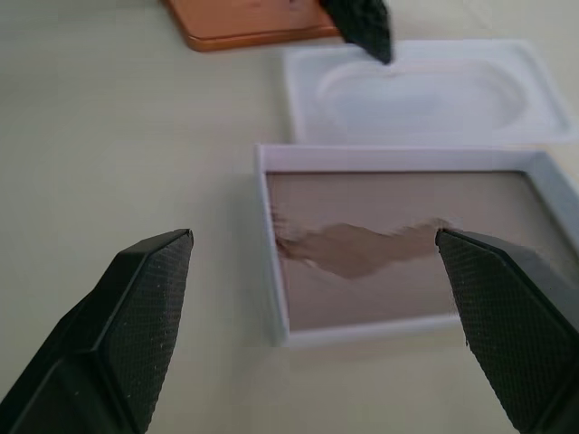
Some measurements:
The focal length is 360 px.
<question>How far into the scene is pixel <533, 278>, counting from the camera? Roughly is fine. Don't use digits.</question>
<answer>Seven centimetres.</answer>
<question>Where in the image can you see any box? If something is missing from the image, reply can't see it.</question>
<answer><312, 280></answer>
